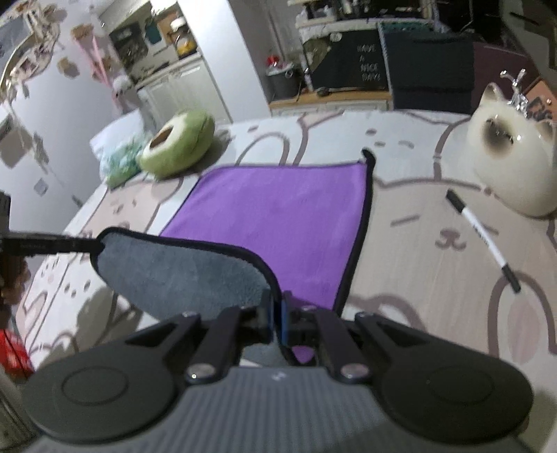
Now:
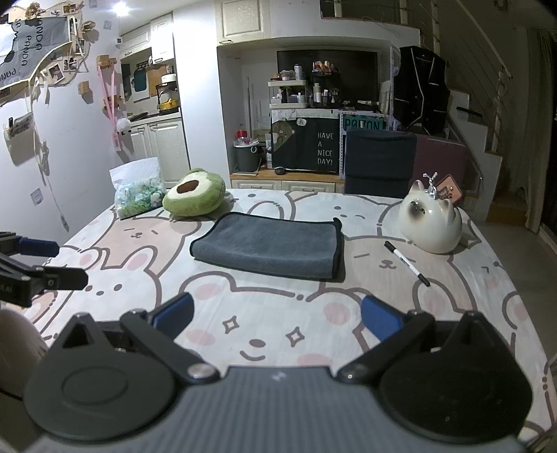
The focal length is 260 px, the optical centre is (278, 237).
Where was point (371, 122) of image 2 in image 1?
[415, 29]
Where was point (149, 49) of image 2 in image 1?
[148, 3]
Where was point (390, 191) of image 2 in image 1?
[449, 104]
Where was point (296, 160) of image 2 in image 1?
[339, 78]
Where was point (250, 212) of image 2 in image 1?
[243, 155]
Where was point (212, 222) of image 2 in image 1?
[196, 177]
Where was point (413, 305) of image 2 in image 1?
[487, 338]
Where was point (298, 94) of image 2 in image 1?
[325, 7]
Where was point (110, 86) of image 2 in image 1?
[94, 51]
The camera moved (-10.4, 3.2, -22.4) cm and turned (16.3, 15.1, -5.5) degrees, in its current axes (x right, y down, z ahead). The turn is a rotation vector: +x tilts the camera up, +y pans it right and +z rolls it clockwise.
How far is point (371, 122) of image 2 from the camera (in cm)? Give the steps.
Match in image 1: (415, 29)
Lens distortion: too large to triangulate
Depth by eye ≈ 188.1 cm
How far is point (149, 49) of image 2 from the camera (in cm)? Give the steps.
Match in image 1: (148, 3)
Lens distortion: too large to triangulate
Depth by eye ≈ 193.6 cm
